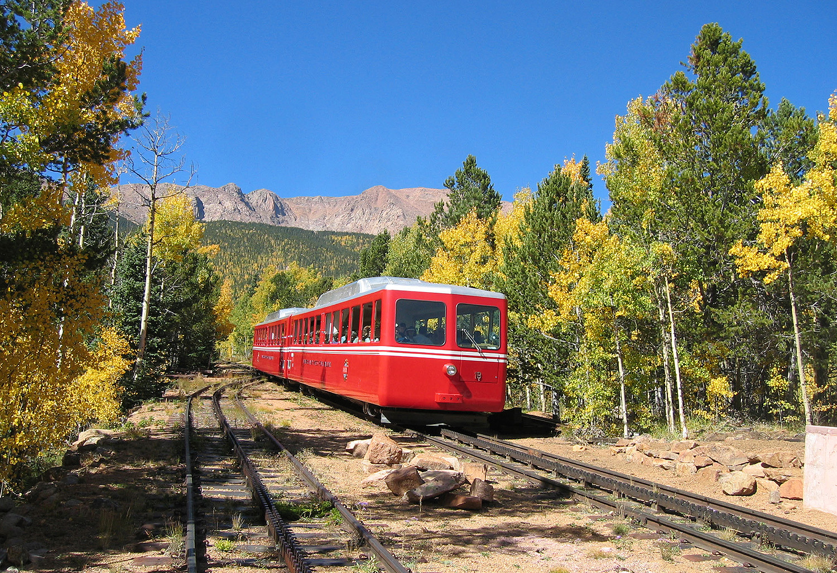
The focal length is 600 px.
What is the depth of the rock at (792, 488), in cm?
723.8
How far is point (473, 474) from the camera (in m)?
7.658
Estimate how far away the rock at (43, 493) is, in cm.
692.2
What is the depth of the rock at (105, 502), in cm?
659.8
